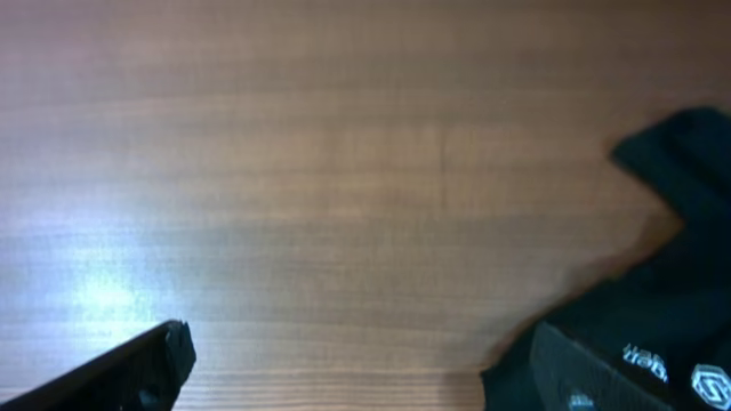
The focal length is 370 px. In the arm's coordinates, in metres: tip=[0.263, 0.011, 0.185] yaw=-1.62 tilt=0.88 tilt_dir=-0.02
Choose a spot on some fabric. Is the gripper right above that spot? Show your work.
Fabric: at (656, 312)
Spot straight below the gripper: (369, 368)
Gap right in the image ≈ 0.210 m
Gap up in the image ≈ 0.038 m
Image right, in the arm's axes = (cos(yaw), sin(yaw)) = (cos(-1.62), sin(-1.62)) = (-0.049, -0.999)
Image up, in the arm's axes = (-sin(yaw), cos(yaw)) = (0.999, -0.049)
Move = gap right * image right + gap up * image up = 0.210 * (-0.049, -0.999) + 0.038 * (0.999, -0.049) = (0.028, -0.212) m
Goal = tip + move = (0.263, 0.011) + (0.028, -0.212) = (0.291, -0.201) m
Distance to move = sqrt(0.028^2 + (-0.212)^2) = 0.214 m
Lined up (within 0.02 m)? 0.214 >= 0.02, so no
